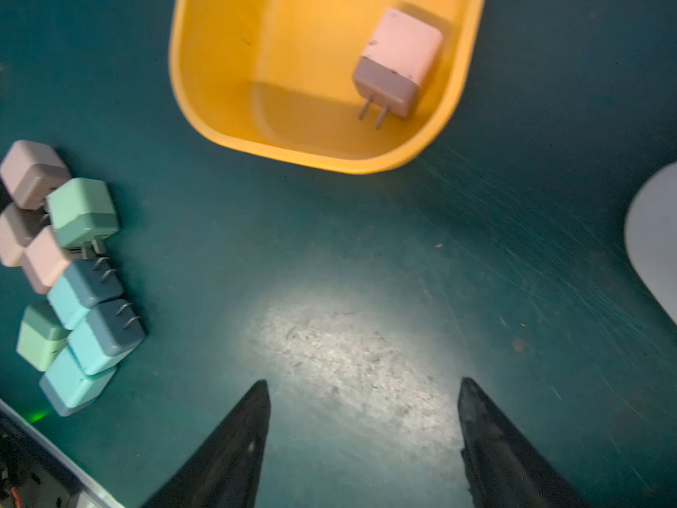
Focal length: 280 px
- On which side, left or right, of the fingers is the white bin located at [667, 251]?
(A) left
(B) right
- B
- Fingertips to the yellow bin located at [263, 59], what's the distance?
(A) 9 cm
(B) 14 cm
(C) 23 cm
(D) 38 cm
- C
- I need the approach-axis distance from the fingertips to the white bin located at [667, 251].
(A) 10 cm
(B) 17 cm
(C) 5 cm
- C
